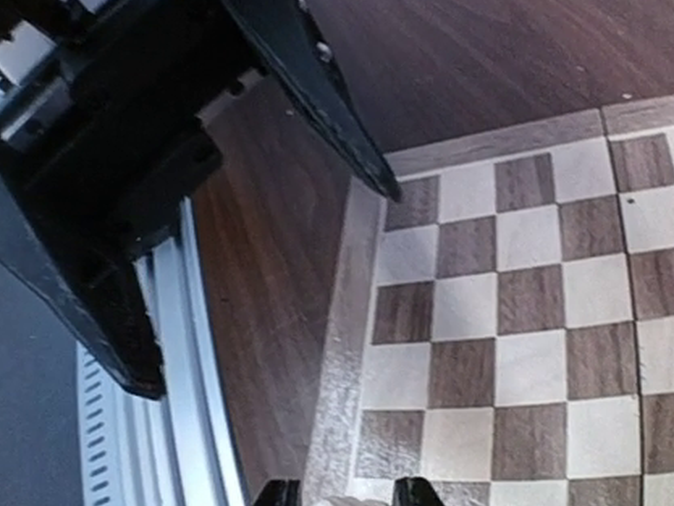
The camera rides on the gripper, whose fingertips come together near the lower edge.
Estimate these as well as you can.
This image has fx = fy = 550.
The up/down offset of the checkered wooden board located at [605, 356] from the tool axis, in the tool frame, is 4 centimetres down.
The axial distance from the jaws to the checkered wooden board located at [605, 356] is 9 centimetres.
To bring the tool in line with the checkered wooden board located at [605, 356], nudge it right.
